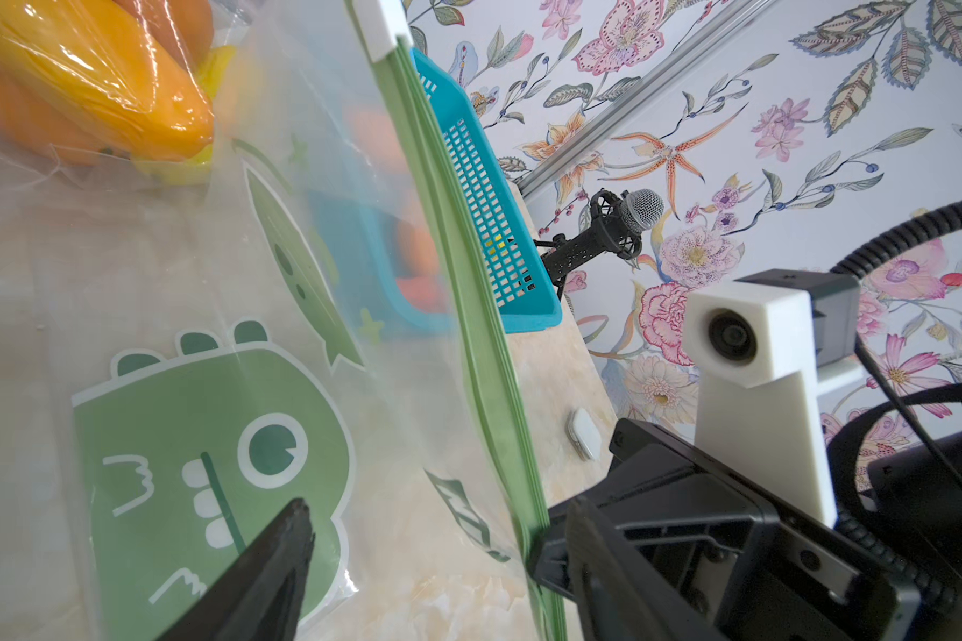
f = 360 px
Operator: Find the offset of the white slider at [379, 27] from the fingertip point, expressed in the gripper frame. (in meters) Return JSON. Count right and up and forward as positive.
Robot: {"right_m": -0.014, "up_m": 0.106, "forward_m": 0.040}
